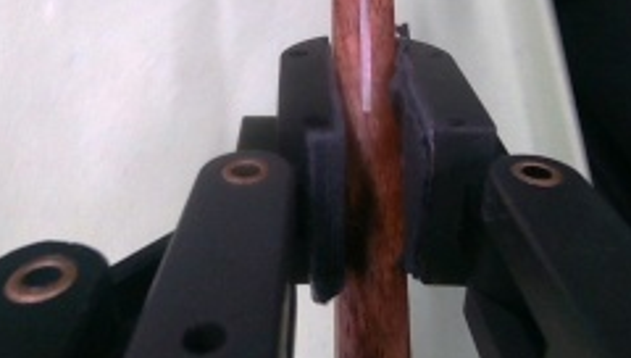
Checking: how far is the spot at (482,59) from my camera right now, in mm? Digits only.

179

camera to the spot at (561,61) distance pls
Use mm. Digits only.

170

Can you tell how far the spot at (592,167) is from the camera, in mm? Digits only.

187

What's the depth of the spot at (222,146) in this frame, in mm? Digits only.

174

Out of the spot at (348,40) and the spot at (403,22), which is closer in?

spot at (348,40)

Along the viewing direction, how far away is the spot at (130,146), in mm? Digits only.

174

